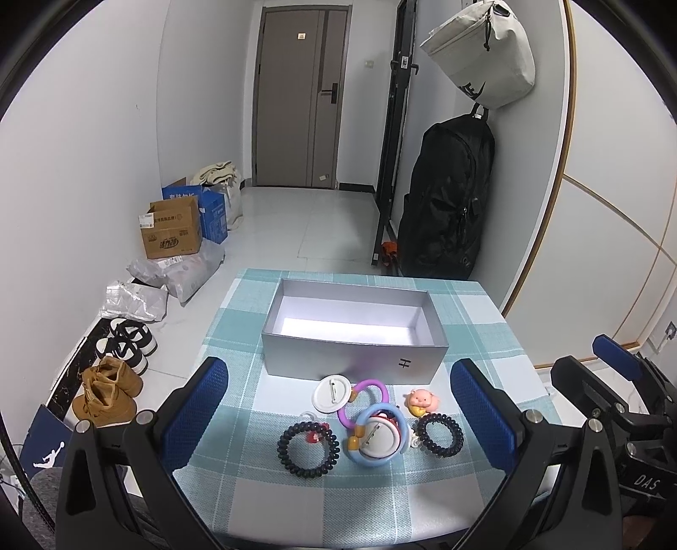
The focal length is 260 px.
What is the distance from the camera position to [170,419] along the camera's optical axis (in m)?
0.06

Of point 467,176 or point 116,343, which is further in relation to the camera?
point 116,343

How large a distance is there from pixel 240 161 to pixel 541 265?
2.51 m

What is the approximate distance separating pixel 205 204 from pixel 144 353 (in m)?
0.79

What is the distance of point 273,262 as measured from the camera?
126.8 cm

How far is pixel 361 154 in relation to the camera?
7.399ft

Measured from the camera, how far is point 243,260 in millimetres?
1256

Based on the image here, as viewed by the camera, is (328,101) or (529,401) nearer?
(529,401)

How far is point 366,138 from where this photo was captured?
215.4 centimetres

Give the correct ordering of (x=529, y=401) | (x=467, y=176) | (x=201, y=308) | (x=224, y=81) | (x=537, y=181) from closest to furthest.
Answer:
(x=529, y=401) → (x=537, y=181) → (x=467, y=176) → (x=201, y=308) → (x=224, y=81)

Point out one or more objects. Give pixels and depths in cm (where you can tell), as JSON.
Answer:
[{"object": "pink pig", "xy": [421, 400], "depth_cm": 23.0}, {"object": "white round badge", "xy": [332, 394], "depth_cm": 23.7}, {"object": "checked tablecloth", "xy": [296, 499], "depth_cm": 15.8}, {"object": "black backpack", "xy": [444, 203], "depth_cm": 51.2}, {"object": "open silver box", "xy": [353, 356], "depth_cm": 24.0}, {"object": "purple ring", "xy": [364, 402]}]

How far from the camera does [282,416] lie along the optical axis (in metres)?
0.22

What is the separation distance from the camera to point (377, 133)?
212.0cm

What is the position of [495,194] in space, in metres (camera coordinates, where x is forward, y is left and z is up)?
(0.500, -0.368, 0.220)

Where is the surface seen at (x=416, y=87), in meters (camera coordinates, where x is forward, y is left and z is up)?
(1.004, -0.409, 1.040)

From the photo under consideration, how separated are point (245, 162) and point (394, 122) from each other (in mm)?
1881

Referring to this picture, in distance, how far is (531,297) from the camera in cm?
47.5

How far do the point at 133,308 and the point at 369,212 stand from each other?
1742mm
